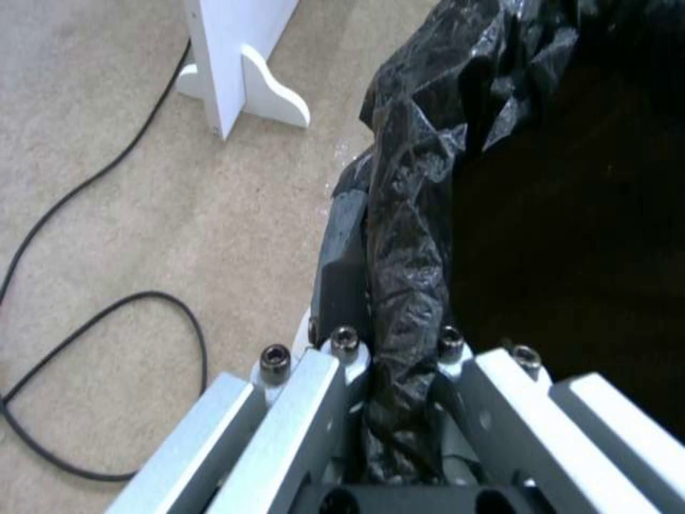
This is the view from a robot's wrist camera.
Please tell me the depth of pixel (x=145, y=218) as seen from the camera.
Maybe 60.9 cm.

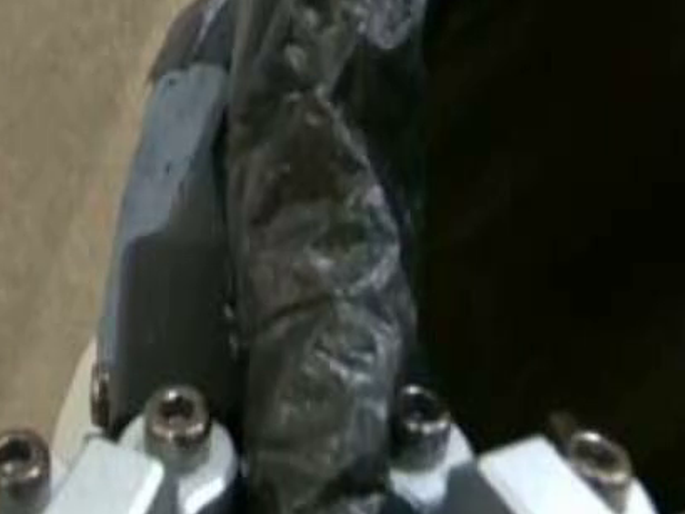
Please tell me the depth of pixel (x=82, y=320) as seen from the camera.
Maybe 52.8 cm.

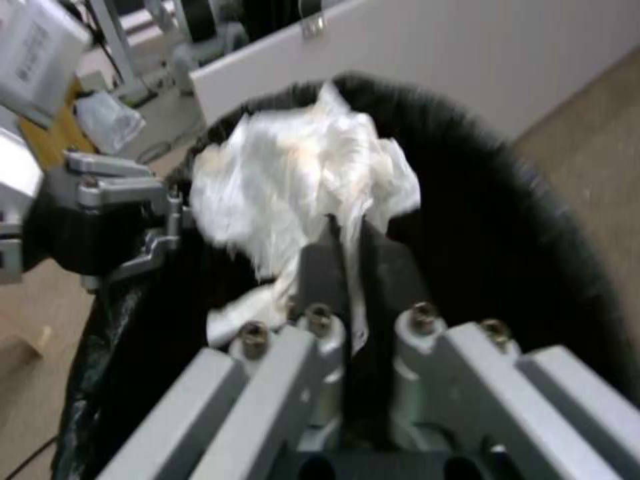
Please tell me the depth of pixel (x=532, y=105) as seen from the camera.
Maybe 92.1 cm.

